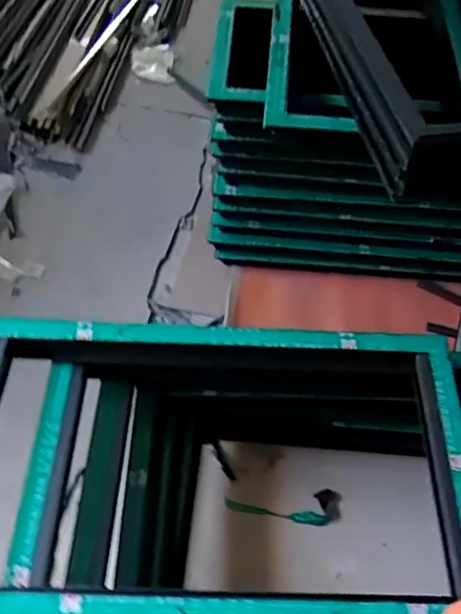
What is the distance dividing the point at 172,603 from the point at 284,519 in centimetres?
60.0

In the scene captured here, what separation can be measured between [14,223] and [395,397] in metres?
1.505

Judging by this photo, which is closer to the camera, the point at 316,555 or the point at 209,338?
the point at 209,338

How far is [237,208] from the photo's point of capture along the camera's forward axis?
1.783m

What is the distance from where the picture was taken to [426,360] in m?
1.203

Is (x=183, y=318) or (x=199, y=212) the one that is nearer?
(x=183, y=318)

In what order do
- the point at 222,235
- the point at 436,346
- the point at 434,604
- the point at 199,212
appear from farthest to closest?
the point at 199,212, the point at 222,235, the point at 436,346, the point at 434,604

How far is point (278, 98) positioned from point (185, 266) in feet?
2.787

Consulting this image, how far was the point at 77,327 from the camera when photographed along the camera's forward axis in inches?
49.35

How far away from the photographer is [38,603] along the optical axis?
90.1cm

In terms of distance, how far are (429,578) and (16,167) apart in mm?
2062

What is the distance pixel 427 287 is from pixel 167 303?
861 mm

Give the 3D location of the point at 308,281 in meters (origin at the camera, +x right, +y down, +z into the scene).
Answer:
(0.264, -0.082, 1.959)

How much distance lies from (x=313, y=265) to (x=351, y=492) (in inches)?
29.87

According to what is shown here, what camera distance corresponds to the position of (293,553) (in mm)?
1426

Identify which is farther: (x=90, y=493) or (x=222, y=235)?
(x=222, y=235)

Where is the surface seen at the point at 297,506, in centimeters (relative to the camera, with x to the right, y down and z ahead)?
(17.5, 51.7, 147.1)

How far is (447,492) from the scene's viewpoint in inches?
40.55

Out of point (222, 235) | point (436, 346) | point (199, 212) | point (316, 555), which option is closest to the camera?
point (436, 346)

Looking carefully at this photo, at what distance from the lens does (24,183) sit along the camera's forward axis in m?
2.234

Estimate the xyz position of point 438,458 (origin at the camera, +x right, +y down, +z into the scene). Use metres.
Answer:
(0.392, 0.285, 1.065)

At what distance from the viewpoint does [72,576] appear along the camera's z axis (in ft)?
4.577

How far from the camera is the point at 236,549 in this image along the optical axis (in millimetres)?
1431
